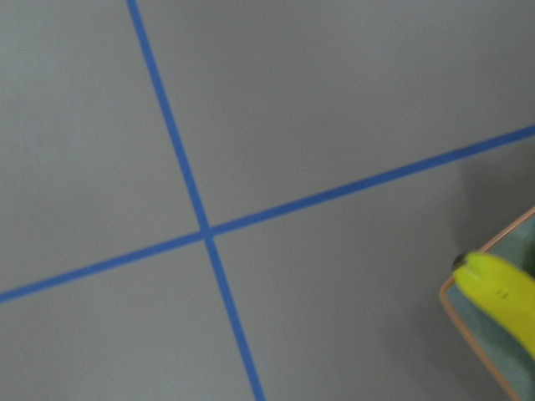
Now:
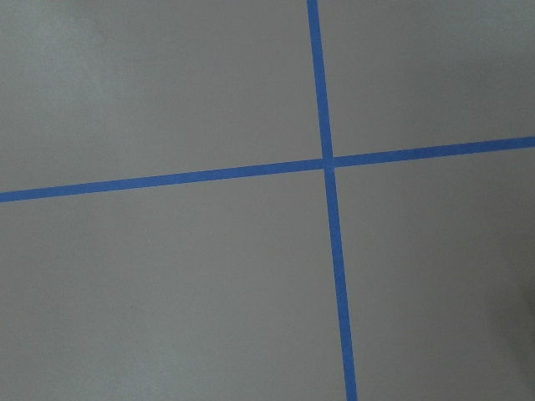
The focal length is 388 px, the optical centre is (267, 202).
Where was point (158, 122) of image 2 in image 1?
[47, 224]
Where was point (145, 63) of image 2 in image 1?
[24, 171]
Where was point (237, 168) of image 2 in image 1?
[129, 253]
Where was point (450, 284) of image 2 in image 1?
[345, 321]
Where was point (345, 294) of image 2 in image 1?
[252, 350]
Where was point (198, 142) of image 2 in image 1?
[88, 236]
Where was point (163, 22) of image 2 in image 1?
[33, 130]
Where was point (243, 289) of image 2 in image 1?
[158, 365]
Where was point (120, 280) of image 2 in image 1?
[44, 379]
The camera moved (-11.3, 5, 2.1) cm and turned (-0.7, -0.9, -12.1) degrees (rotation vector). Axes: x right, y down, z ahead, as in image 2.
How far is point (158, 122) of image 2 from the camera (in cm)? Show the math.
In image 1: (47, 224)
Lens distortion: small
With the camera's turn undone = (47, 224) rotated by (0.7, 0.9, 12.1) degrees = (56, 174)
Shift in x = 56 - 158 = -102 px
Pixels from centre = 56 - 267 = -211 px
Depth = (focal length · move right - pixels from centre · move ahead) / shift = (388 · (-11.3) - (-211) · 2.1) / (-102) = (-4384.4 - (-443.1)) / (-102) = -3941.3 / (-102) = 38.6 cm
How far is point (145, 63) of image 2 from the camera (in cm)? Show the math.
In image 1: (24, 171)
Lens distortion: small
With the camera's turn undone = (24, 171) rotated by (0.7, 0.9, 12.1) degrees = (44, 117)
Shift in x = 44 - 145 = -101 px
Pixels from centre = 44 - 267 = -223 px
Depth = (focal length · move right - pixels from centre · move ahead) / shift = (388 · (-11.3) - (-223) · 2.1) / (-101) = (-4384.4 - (-468.3)) / (-101) = -3916.1 / (-101) = 38.8 cm
